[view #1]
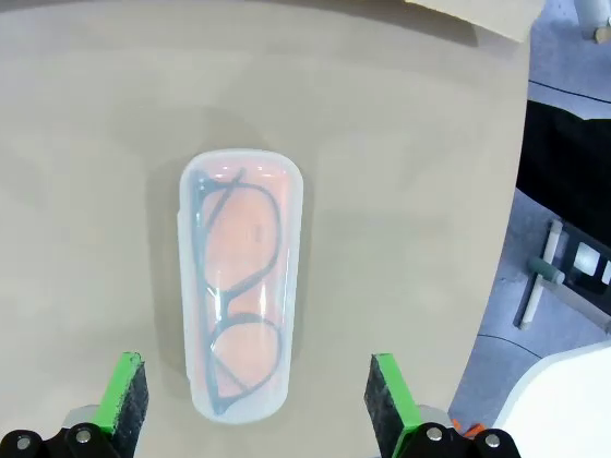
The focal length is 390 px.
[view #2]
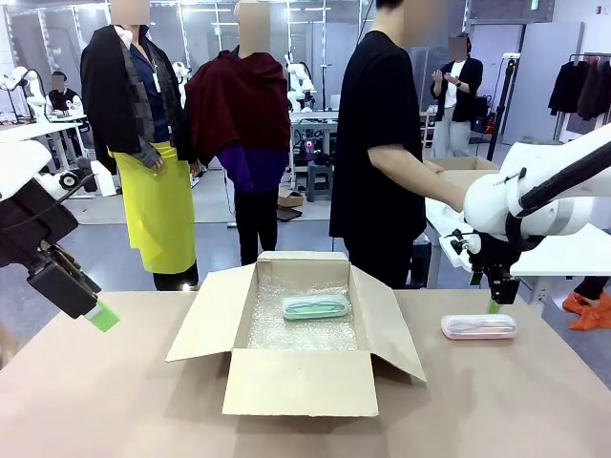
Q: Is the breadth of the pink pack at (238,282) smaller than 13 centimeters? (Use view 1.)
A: yes
